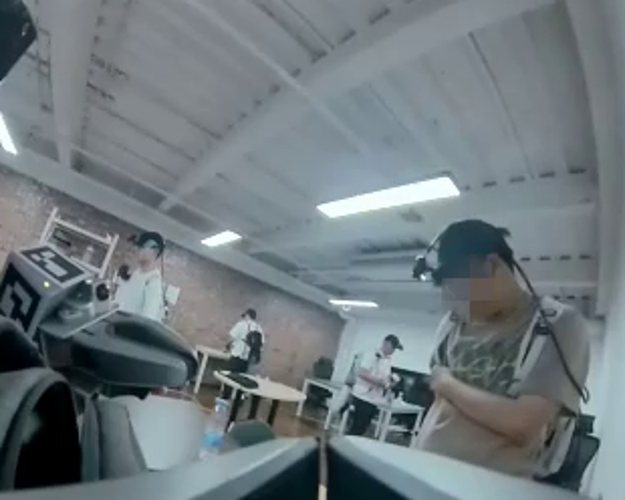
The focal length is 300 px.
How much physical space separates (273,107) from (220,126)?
2.786 feet

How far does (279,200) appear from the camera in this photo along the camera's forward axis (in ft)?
12.35

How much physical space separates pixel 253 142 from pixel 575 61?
2.41m

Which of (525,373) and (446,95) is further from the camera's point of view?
(446,95)

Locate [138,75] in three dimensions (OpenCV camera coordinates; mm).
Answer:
(-1534, -1565, 2368)

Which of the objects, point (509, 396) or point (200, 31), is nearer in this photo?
point (509, 396)

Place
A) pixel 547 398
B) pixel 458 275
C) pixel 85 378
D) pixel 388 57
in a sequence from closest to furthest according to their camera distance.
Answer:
pixel 85 378, pixel 547 398, pixel 458 275, pixel 388 57

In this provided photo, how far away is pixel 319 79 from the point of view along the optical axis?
1.82 metres

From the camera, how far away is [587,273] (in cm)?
285.2

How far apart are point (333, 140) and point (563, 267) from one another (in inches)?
123.74

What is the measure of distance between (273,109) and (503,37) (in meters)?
1.58

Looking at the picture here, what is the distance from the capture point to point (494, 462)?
57.6 centimetres

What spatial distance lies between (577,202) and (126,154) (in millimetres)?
4820

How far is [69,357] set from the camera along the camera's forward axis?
0.20m

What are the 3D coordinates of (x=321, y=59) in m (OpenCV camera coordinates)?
(0.049, -1.271, 1.894)

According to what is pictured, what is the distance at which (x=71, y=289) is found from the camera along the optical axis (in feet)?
0.77

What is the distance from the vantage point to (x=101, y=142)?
11.189ft

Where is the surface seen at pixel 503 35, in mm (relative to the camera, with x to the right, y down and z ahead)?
(1046, -1248, 1389)

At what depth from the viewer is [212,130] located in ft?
9.54

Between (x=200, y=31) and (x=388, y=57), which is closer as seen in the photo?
(x=388, y=57)

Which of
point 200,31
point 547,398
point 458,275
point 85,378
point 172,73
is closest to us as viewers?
point 85,378

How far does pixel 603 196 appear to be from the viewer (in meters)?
1.55

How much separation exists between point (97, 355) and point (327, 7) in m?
2.07
